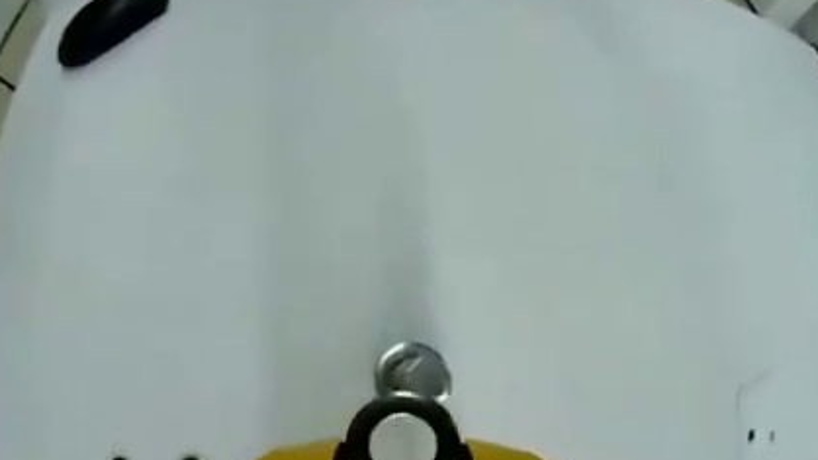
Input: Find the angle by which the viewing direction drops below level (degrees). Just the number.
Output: 70
